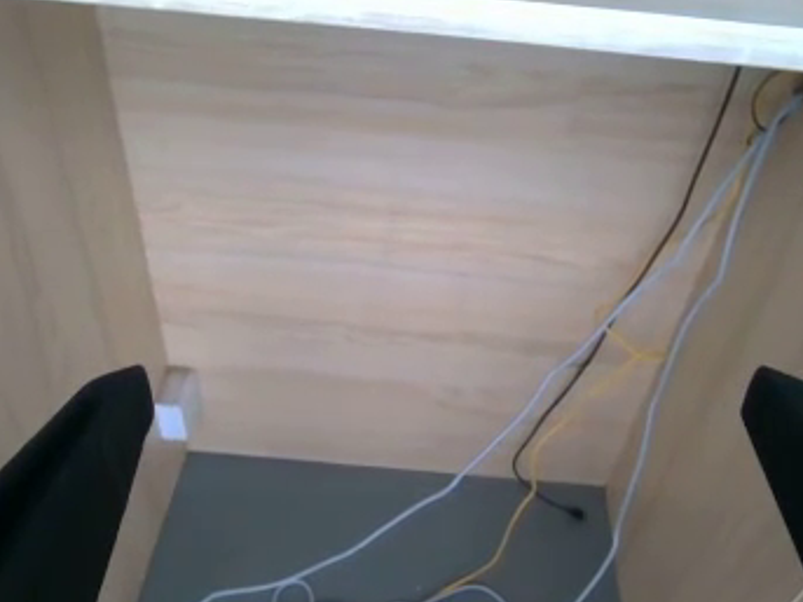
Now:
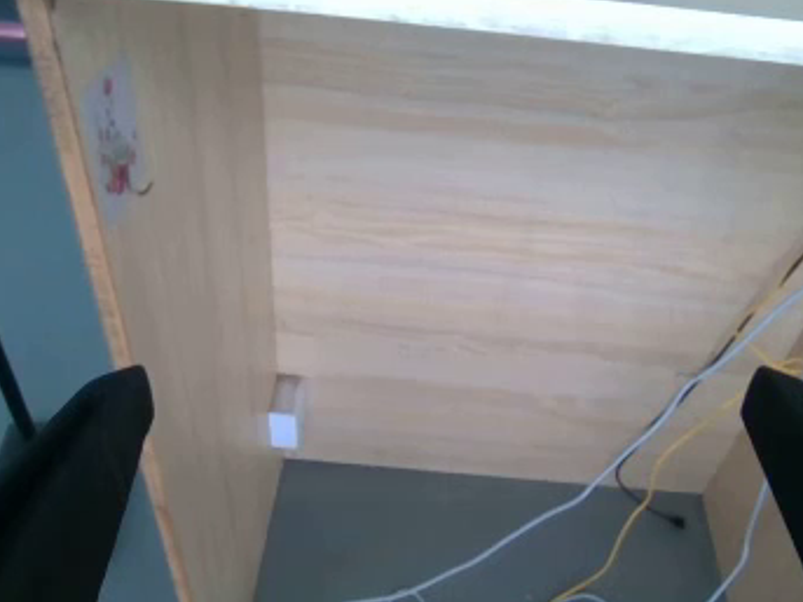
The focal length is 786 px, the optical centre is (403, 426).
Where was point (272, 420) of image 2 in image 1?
[159, 412]
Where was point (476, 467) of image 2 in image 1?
[376, 460]
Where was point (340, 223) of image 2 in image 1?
[205, 214]
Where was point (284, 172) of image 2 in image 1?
[143, 163]
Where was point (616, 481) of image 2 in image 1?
[513, 472]
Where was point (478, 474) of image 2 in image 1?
[380, 467]
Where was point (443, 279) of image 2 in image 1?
[315, 270]
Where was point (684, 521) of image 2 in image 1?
[584, 512]
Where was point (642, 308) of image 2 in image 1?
[514, 298]
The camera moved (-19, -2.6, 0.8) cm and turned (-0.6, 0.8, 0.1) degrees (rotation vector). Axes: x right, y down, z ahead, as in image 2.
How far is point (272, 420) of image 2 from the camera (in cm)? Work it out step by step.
Match in image 1: (159, 412)
Lens distortion: small
Without the rotation = (159, 412) rotated by (0.6, -0.8, -0.1) degrees = (147, 404)
Shift in x = 147 - 272 = -125 px
Pixels from centre = 147 - 403 = -256 px
Depth = (focal length * move right - pixels from centre * move ahead) / shift = (786 * (-19) - (-256) * 0.8) / (-125) = (-14934 - (-204.8)) / (-125) = -14729.2 / (-125) = 117.8 cm
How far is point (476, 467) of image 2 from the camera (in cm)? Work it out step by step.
Match in image 1: (376, 460)
Lens distortion: small
Without the rotation = (376, 460) rotated by (0.6, -0.8, -0.1) degrees = (365, 452)
Shift in x = 365 - 476 = -111 px
Pixels from centre = 365 - 403 = -38 px
Depth = (focal length * move right - pixels from centre * move ahead) / shift = (786 * (-19) - (-38) * 0.8) / (-111) = (-14934 - (-30.4)) / (-111) = -14903.6 / (-111) = 134.3 cm
